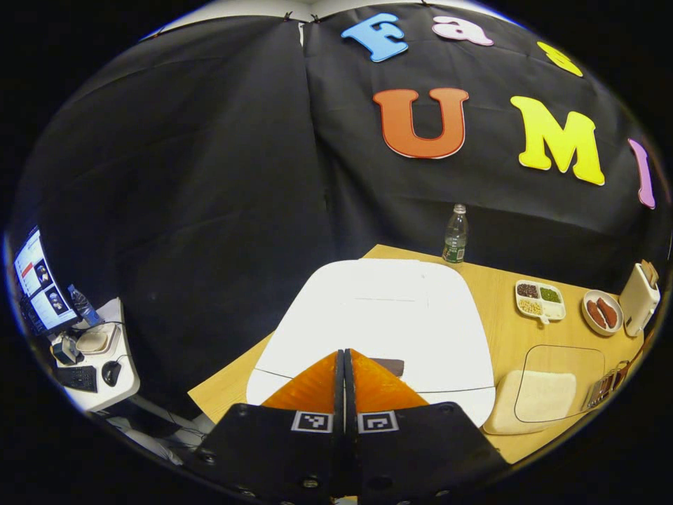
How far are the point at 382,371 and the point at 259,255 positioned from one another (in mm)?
704

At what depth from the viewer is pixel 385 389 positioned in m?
0.093

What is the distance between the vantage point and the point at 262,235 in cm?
73.1

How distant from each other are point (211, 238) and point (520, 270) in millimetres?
990

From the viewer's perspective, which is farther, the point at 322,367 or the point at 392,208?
the point at 392,208

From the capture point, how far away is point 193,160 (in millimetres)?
515

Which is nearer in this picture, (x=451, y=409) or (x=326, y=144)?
(x=451, y=409)

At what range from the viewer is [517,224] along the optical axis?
485mm

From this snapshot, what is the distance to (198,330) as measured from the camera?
68.9cm

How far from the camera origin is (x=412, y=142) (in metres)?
0.574

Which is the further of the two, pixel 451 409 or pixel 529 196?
pixel 529 196

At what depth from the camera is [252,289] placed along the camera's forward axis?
0.773 metres

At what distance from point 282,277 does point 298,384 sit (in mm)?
748

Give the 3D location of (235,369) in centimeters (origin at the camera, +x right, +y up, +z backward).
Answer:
(-19.8, -25.3, -34.6)

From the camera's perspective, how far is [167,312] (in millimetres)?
603

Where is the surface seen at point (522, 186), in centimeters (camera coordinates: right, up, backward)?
(51.3, 21.5, -43.5)

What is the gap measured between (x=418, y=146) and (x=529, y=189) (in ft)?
1.193
